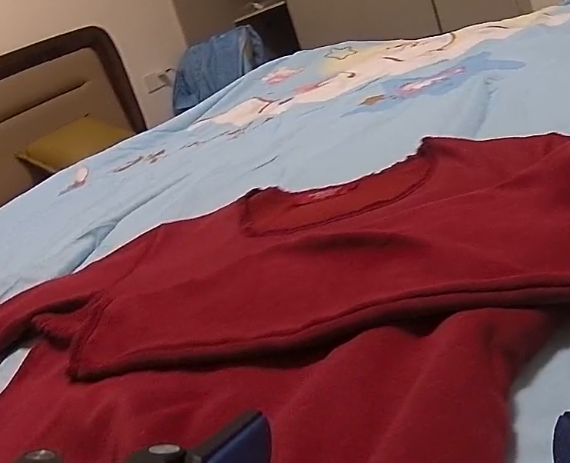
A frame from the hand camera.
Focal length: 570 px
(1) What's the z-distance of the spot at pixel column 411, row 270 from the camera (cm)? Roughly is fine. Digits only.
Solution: 28
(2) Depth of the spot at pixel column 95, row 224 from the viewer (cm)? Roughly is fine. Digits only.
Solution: 73
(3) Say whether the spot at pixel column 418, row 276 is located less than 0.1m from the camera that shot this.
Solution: No
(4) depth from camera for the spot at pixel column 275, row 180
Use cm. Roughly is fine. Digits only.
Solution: 64
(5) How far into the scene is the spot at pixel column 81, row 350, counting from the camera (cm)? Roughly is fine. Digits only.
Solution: 36
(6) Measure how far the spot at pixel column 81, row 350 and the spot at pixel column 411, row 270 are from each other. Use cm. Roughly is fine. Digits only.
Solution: 22
